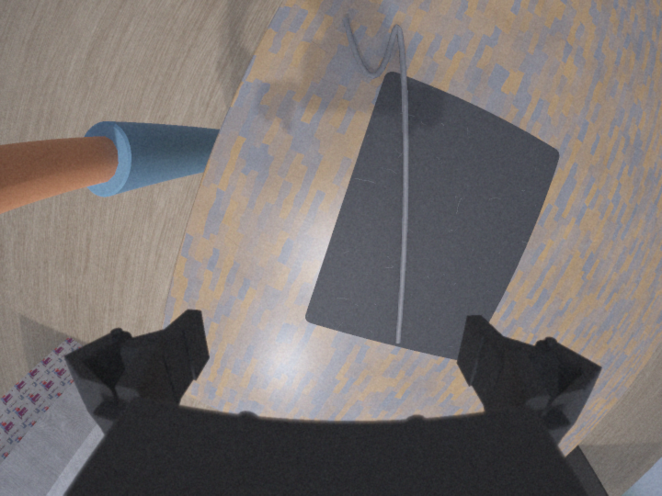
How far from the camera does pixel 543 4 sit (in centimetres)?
24.0

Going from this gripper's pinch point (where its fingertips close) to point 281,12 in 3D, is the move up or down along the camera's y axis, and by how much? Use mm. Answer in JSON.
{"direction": "up", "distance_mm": 277}

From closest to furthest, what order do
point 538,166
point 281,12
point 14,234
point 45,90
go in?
point 281,12 → point 538,166 → point 45,90 → point 14,234

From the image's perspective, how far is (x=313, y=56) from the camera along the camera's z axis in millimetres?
280

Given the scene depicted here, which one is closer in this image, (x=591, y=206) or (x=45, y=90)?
(x=591, y=206)

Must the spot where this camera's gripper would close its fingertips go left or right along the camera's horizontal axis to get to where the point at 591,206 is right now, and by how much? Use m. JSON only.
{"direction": "right", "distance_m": 0.330}

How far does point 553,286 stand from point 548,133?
19.2cm

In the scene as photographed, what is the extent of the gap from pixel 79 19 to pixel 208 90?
2.447 ft

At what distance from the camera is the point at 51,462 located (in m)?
0.617

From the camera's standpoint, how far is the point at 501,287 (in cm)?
34.8

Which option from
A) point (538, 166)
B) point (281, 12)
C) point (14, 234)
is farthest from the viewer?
point (14, 234)

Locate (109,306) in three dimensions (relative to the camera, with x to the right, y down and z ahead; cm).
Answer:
(-93.9, 24.8, 112.6)

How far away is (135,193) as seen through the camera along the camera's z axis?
97.5cm

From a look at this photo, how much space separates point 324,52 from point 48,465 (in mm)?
1371

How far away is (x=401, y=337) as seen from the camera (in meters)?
0.372

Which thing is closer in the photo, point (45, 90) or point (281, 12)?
point (281, 12)

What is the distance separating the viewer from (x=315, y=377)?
39.5 centimetres

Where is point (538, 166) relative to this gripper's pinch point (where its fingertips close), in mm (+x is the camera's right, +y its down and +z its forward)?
(233, -127, 185)

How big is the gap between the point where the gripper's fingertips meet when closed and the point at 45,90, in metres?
1.557

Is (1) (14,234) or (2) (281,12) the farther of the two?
(1) (14,234)

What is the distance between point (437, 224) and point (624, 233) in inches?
11.89

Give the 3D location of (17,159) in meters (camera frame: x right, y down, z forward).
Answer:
(-0.240, -0.068, 0.155)

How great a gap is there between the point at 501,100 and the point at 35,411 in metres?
1.667

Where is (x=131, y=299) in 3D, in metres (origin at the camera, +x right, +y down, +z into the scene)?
(-0.799, 0.208, 1.109)

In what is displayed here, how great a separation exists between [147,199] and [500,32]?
3.592 ft

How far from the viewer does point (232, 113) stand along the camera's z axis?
0.983ft

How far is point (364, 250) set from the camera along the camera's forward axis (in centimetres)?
34.0
